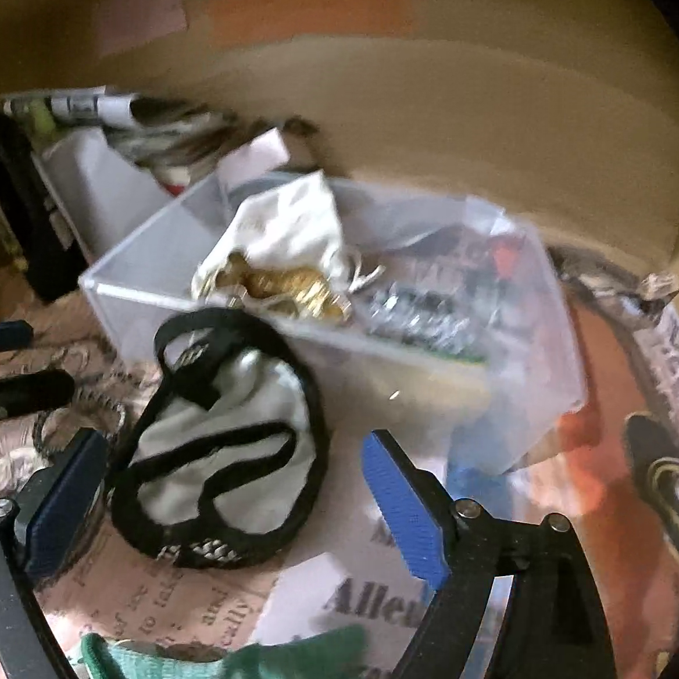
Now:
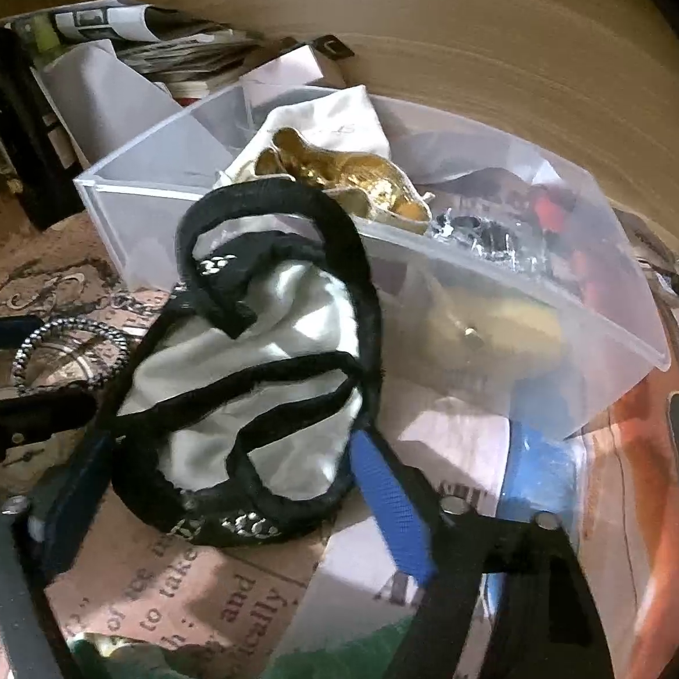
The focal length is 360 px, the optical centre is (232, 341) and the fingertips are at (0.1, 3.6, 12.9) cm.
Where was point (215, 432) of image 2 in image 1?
[187, 482]
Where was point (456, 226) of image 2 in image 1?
[399, 298]
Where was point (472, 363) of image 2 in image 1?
[410, 418]
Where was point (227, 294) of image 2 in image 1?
[203, 376]
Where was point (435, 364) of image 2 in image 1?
[380, 419]
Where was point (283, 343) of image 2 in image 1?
[246, 413]
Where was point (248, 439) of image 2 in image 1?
[212, 488]
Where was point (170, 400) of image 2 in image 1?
[151, 458]
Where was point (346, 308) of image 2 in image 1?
[295, 383]
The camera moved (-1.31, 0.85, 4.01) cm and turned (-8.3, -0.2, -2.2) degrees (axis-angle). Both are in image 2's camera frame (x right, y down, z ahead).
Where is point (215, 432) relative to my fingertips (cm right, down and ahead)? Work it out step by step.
Match in image 1: (187, 482)
Lens distortion: too large to triangulate
Depth by eye ≈ 10.9 cm
Right of the camera = (x - centre x) * depth / focal length = (215 - 232) * 10.9 / 360 = -0.5 cm
Down from the camera = (y - centre y) * depth / focal length = (432 - 341) * 10.9 / 360 = 2.8 cm
Offset = (right, down, depth) - fingertips = (-0.5, 2.8, 10.9) - (0.1, 3.6, 12.9) = (-0.6, -0.8, -2.0) cm
Between the fingers? maybe
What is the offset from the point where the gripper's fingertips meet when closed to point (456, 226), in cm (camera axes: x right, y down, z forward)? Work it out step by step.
Match in image 1: (399, 298)
Lens distortion: too large to triangulate
Depth by eye ≈ 15.1 cm
Right of the camera ≈ 11.4 cm
Down from the camera ≈ -5.8 cm
Offset = (right, down, depth) - fingertips = (11.4, -5.8, 15.1) - (0.1, 3.6, 12.9) = (11.3, -9.4, 2.2) cm
Between the fingers? no
